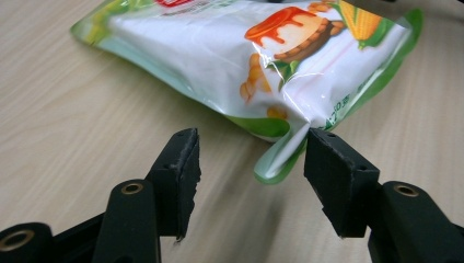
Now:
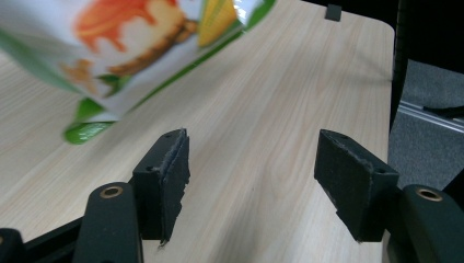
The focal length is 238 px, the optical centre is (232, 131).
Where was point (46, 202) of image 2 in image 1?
out of view
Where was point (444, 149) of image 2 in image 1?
out of view
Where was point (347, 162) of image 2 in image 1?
on the gripper
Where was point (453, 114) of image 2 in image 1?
out of view
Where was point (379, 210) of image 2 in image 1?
on the gripper
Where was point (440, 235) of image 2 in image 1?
on the gripper
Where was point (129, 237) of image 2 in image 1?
on the gripper
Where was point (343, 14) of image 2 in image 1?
out of view
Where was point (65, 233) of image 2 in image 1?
on the gripper
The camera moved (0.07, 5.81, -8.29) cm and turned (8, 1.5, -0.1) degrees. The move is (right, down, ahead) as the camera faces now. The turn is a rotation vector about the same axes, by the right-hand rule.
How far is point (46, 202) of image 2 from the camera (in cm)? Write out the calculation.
In image 1: out of view, so can't triangulate
Depth: about 15.1 cm
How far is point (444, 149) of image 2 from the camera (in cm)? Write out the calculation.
In image 1: out of view, so can't triangulate
Depth: about 99.8 cm
